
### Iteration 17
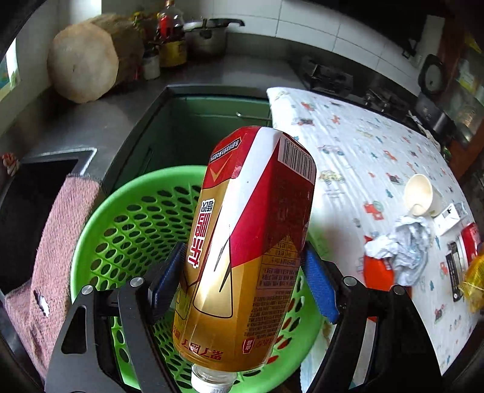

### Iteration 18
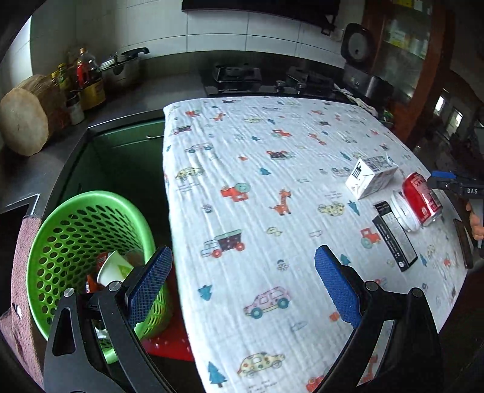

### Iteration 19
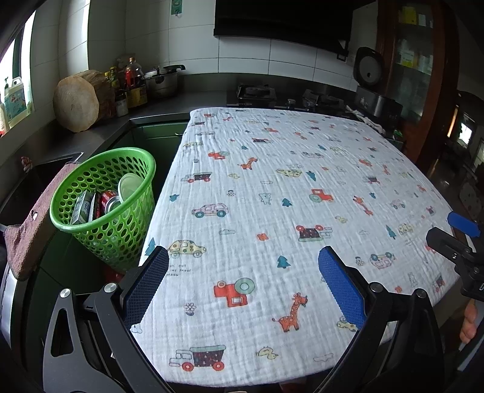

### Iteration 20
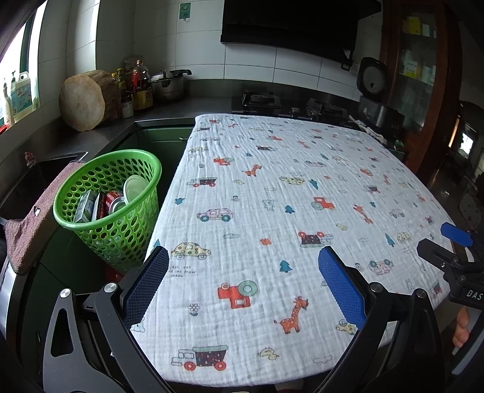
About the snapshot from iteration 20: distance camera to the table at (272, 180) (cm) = 36.3
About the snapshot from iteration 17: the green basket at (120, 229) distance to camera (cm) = 20.3
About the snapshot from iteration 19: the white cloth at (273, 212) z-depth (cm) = 27.9
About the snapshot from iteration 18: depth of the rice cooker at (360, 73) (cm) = 71.2
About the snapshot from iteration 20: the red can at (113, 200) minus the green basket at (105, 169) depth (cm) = -8.7
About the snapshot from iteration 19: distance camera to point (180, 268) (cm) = 20.1
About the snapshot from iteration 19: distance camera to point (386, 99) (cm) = 71.1
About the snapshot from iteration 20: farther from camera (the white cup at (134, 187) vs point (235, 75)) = point (235, 75)
